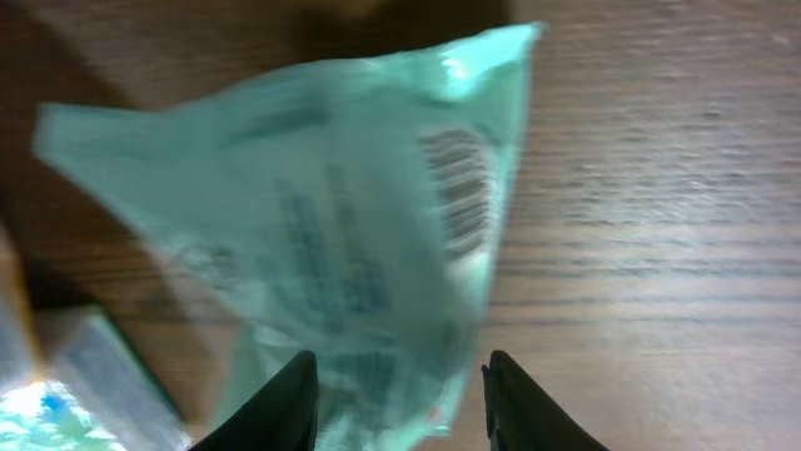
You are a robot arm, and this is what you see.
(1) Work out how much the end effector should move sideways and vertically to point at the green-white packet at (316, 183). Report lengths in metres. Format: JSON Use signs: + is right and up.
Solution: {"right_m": -0.018, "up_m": 0.041}
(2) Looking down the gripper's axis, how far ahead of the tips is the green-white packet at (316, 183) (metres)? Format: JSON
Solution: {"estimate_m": 0.015}
